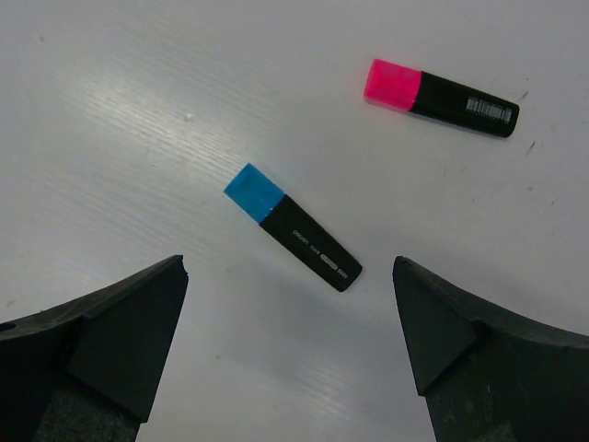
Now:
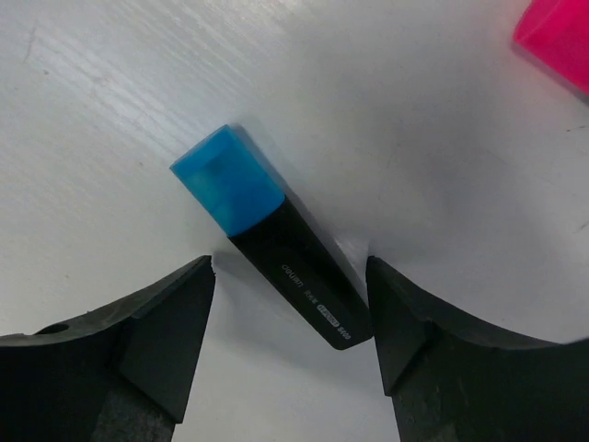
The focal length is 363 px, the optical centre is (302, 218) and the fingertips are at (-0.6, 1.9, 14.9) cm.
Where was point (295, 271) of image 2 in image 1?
[302, 233]
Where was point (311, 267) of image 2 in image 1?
[309, 230]
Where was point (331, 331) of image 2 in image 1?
[333, 273]
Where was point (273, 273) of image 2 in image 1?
[288, 239]
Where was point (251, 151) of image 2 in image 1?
[262, 173]
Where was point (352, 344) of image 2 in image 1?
[349, 283]
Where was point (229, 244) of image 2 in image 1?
[259, 231]
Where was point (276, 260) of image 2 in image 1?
[289, 228]
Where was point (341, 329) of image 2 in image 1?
[340, 270]
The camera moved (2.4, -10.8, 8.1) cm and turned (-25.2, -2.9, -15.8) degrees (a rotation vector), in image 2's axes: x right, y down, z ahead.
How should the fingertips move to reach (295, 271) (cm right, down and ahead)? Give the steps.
Match in image 1: (302, 233)
Lens distortion: small
With the camera's turn undone = (302, 233) rotated by (25.2, 2.9, 15.8) degrees = (340, 69)
Shift in y = 69 − 271 = -202 px
Pixels from centre = 69 − 218 = -149 px
Depth = (focal length × move down − pixels from centre × move ahead) ÷ shift = (363 × (-10.8) − (-149) × 8.1) ÷ (-202) = (-3920.4 − (-1206.9)) ÷ (-202) = -2713.5 ÷ (-202) = 13.4 cm
Right of the camera = (x − centre x) × depth ÷ focal length = (295 − 302) × 13.4 ÷ 363 = -0.3 cm
Down from the camera = (y − centre y) × depth ÷ focal length = (271 − 218) × 13.4 ÷ 363 = 2.0 cm
Offset = (right, down, depth) − fingertips = (-0.3, 2.0, 13.4) − (-0.6, 1.9, 14.9) = (0.3, 0.1, -1.5) cm
Is that point where the fingertips would close? maybe
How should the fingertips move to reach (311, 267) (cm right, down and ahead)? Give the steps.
Match in image 1: (309, 230)
Lens distortion: small
With the camera's turn undone = (309, 230) rotated by (25.2, 2.9, 15.8) degrees = (349, 68)
Shift in y = 68 − 267 = -199 px
Pixels from centre = 68 − 218 = -150 px
Depth = (focal length × move down − pixels from centre × move ahead) ÷ shift = (363 × (-10.8) − (-150) × 8.1) ÷ (-199) = (-3920.4 − (-1215)) ÷ (-199) = -2705.4 ÷ (-199) = 13.6 cm
Right of the camera = (x − centre x) × depth ÷ focal length = (311 − 302) × 13.6 ÷ 363 = 0.3 cm
Down from the camera = (y − centre y) × depth ÷ focal length = (267 − 218) × 13.6 ÷ 363 = 1.8 cm
Offset = (right, down, depth) − fingertips = (0.3, 1.8, 13.6) − (-0.6, 1.9, 14.9) = (0.9, -0.1, -1.3) cm
Is that point where the fingertips would close? maybe
